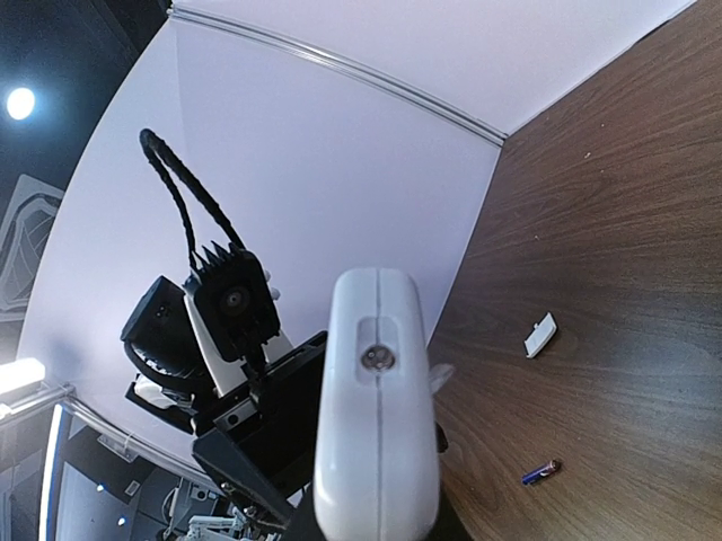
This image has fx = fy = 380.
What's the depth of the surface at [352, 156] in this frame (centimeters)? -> 83.7cm
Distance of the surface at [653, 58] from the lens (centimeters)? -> 34.2cm
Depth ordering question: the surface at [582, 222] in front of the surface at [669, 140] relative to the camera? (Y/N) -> N
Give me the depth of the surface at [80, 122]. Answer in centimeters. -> 200.8cm
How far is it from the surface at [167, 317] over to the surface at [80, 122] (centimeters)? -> 278.1cm
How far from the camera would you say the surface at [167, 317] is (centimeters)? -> 22.1cm
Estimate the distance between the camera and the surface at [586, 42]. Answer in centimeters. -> 48.1cm
